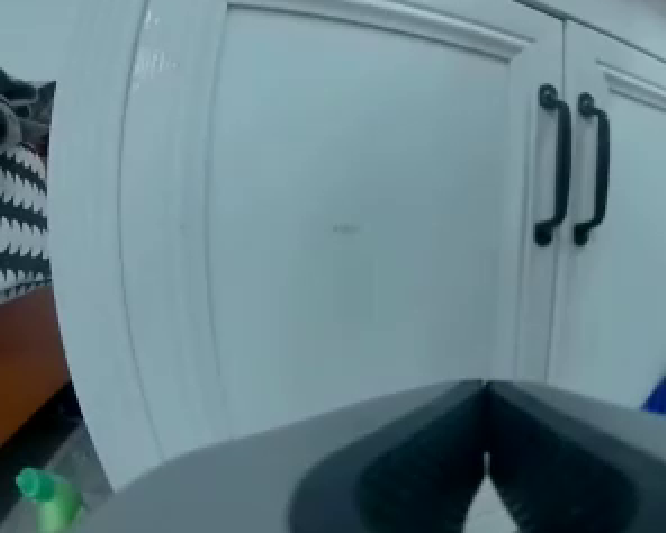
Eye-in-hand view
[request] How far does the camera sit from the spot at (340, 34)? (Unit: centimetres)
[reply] Roughly 18.1 cm.
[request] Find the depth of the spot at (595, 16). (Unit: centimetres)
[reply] It's roughly 17.1 cm from the lens.
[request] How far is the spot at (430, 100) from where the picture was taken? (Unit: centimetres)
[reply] It's roughly 19.2 cm from the lens.
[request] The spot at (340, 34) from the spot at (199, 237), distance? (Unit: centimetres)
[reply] 14.3 cm
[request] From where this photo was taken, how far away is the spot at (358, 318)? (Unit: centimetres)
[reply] Roughly 22.0 cm.
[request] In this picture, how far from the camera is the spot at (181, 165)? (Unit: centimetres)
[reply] 19.3 cm, roughly.
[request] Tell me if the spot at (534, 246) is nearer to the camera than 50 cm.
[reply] yes
